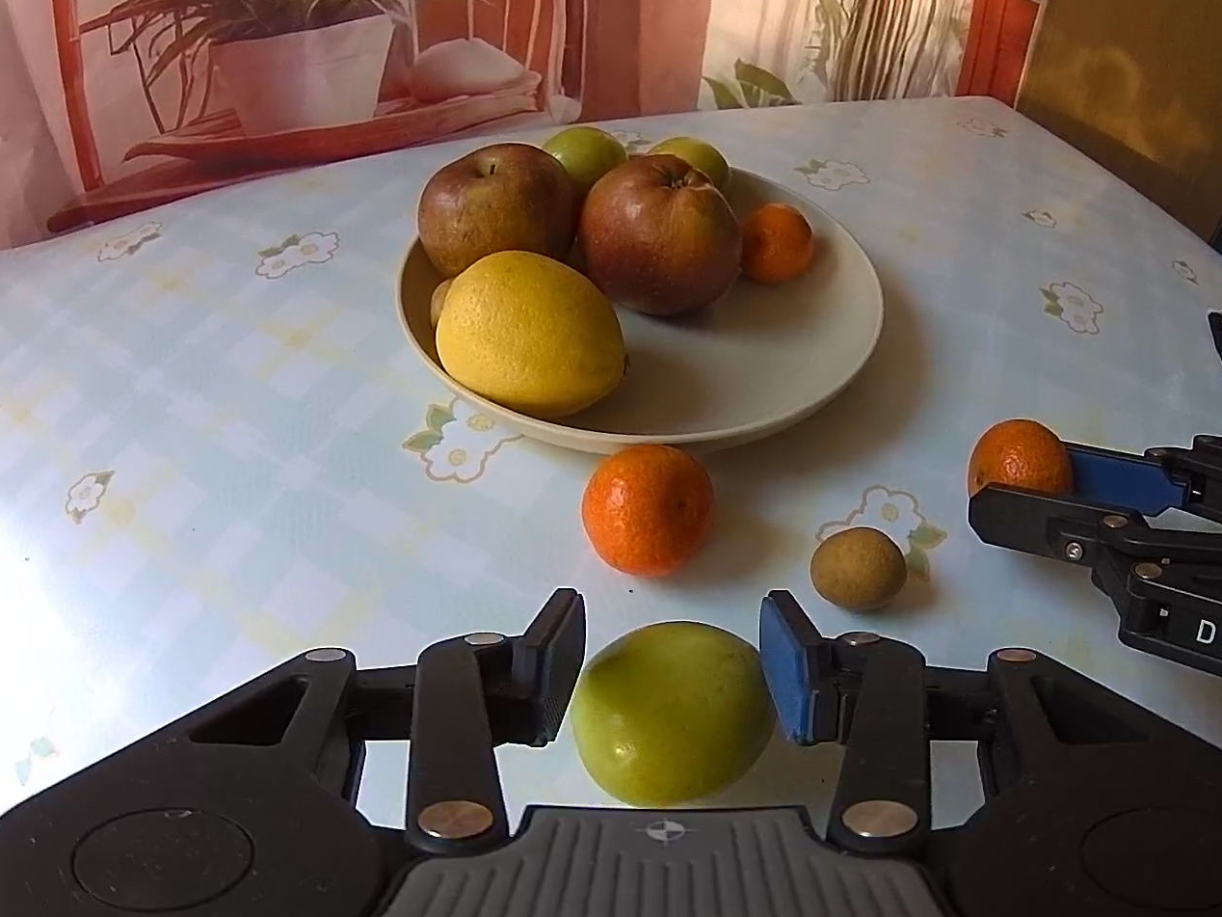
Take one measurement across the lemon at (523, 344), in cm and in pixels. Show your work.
True size ≈ 5.0 cm
Endpoints: (498, 404), (560, 262)
Size in the image = √((560 - 498)² + (404 - 262)²) = 155 px
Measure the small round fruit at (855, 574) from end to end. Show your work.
True size ≈ 2.5 cm
Endpoints: (840, 606), (878, 529)
Size in the image = √((878 - 840)² + (606 - 529)²) = 86 px
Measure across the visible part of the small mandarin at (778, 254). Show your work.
True size ≈ 3.6 cm
Endpoints: (778, 202), (778, 284)
Size in the image = 284 - 202 = 82 px
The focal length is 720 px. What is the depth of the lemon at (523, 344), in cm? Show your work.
Distance = focal length × true size / size in the image = 720 × 5.0 / 155 = 23.2 cm
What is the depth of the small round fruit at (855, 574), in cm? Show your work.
Distance = focal length × true size / size in the image = 720 × 2.5 / 86 = 20.9 cm
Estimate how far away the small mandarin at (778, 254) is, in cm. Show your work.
Distance = focal length × true size / size in the image = 720 × 3.6 / 82 = 31.6 cm
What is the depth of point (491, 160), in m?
0.269
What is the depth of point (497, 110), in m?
0.516
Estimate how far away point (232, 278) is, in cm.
30.8
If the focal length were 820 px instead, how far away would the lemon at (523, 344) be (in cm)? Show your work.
Distance = focal length × true size / size in the image = 820 × 5.0 / 155 = 26.5 cm
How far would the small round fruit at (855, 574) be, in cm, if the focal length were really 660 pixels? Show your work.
Distance = focal length × true size / size in the image = 660 × 2.5 / 86 = 19.2 cm
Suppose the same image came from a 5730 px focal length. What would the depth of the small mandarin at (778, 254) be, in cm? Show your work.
Distance = focal length × true size / size in the image = 5730 × 3.6 / 82 = 251.6 cm
